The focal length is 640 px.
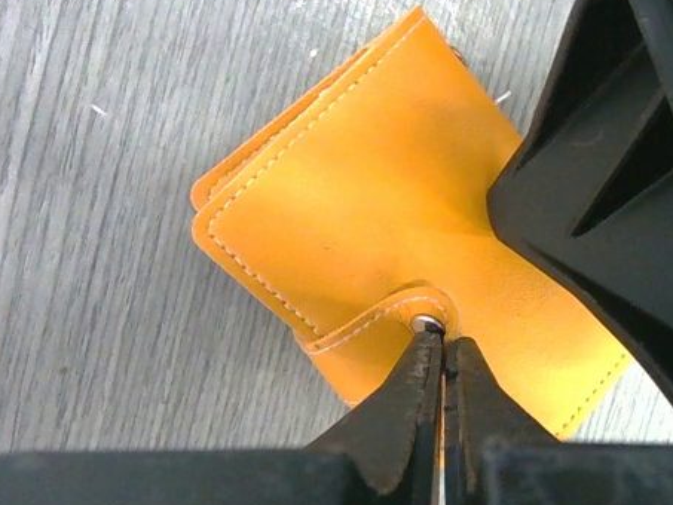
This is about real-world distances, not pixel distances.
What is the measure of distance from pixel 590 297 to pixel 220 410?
0.332ft

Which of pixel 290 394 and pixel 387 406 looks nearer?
pixel 387 406

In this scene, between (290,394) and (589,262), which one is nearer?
(589,262)

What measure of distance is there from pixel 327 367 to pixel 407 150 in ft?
0.170

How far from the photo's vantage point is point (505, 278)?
0.151 meters

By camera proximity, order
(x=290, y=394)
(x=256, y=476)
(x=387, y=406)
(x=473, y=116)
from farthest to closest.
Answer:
(x=290, y=394) > (x=473, y=116) > (x=387, y=406) > (x=256, y=476)

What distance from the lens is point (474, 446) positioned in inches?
2.99

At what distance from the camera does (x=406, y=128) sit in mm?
144

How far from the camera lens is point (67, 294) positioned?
0.161 meters

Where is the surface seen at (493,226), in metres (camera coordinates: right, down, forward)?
(0.037, -0.006, 0.149)

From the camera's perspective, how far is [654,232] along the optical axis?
0.313ft

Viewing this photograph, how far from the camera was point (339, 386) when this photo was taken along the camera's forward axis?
148 mm

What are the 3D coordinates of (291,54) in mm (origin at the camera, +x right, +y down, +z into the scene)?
(-10, -49, 162)

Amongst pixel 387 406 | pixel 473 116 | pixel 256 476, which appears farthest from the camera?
pixel 473 116

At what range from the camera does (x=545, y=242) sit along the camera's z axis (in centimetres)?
12.6

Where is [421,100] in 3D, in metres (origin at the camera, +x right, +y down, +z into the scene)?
(0.019, -0.034, 0.145)

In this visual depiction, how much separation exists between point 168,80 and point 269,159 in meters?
0.038

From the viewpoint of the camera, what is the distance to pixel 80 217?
0.523ft

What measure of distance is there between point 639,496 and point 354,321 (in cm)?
11.6

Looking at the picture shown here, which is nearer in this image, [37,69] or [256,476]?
[256,476]

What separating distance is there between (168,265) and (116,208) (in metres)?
0.017

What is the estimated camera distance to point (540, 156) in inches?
5.06

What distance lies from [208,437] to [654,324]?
0.384ft
